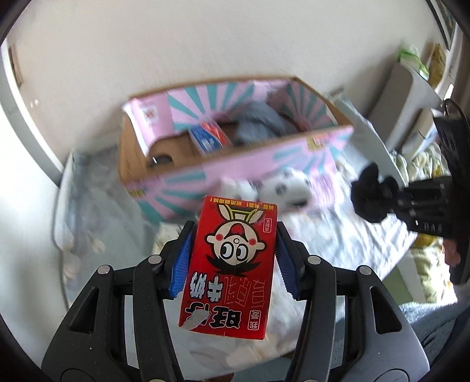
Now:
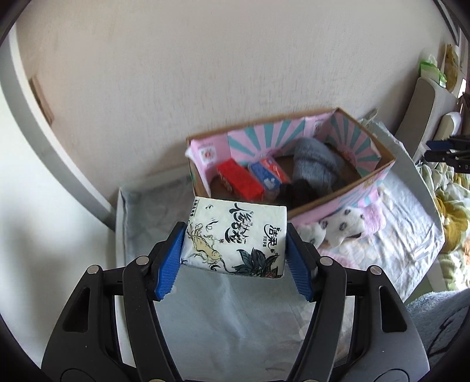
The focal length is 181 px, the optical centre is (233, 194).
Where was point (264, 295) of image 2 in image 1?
hidden
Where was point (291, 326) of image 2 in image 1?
hidden
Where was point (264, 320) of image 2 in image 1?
hidden
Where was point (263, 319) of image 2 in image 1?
hidden
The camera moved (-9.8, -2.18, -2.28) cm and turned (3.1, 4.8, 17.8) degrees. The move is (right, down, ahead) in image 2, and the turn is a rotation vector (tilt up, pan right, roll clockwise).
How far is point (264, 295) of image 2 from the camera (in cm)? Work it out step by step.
In image 1: hidden, so can't triangulate
Estimated depth ~ 23.4 cm
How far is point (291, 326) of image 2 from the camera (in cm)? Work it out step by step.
In image 1: hidden, so can't triangulate
Estimated depth ~ 20.2 cm
